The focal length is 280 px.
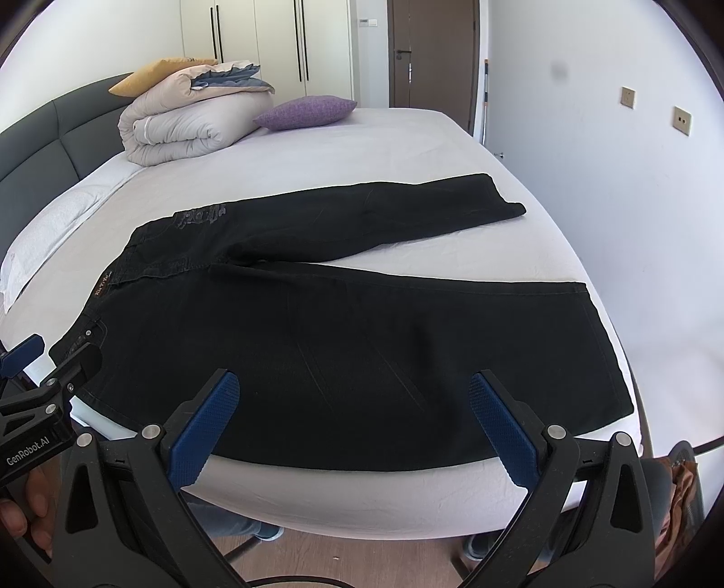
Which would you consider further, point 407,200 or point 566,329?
point 407,200

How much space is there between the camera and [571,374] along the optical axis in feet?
0.844

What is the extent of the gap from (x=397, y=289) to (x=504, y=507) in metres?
0.294

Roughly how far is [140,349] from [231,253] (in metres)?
0.212

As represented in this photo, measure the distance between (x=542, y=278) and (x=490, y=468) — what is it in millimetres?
305

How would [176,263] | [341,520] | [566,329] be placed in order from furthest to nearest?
[176,263], [566,329], [341,520]

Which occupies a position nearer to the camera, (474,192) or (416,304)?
(416,304)

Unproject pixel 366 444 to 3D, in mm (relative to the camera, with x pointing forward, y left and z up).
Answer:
(234, -4, -140)

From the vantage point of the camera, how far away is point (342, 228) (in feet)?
1.492

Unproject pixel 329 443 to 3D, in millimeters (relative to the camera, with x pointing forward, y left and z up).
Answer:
(236, 31, -141)

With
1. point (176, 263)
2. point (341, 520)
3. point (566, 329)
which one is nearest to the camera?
point (341, 520)

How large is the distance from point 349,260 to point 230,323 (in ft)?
0.648

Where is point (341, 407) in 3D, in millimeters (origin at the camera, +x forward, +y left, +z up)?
(259, 20, -111)

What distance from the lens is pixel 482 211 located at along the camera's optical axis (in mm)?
499

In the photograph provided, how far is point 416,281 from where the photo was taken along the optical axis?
37.8 cm

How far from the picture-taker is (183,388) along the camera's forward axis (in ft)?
0.876

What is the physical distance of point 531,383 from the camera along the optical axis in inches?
10.23

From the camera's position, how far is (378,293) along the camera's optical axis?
0.364 meters

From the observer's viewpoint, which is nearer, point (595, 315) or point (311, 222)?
point (595, 315)

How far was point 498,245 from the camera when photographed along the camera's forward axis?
1.437ft

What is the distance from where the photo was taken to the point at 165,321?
1.086 feet

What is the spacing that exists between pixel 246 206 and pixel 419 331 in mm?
423

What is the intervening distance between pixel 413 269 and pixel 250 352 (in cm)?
25.1
